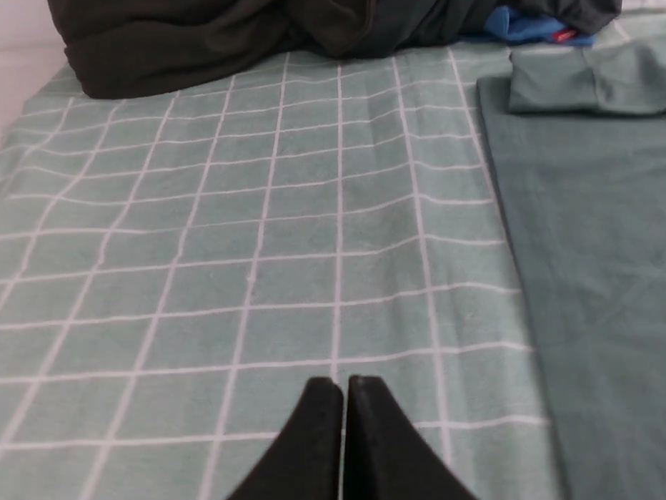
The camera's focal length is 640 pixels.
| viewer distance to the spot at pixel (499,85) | 49.5cm |
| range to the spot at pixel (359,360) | 29.8cm |
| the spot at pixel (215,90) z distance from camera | 56.5cm |
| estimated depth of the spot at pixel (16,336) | 33.8cm |
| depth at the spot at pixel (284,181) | 43.2cm |
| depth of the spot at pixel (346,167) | 43.5cm |
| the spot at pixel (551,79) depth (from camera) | 47.6cm |
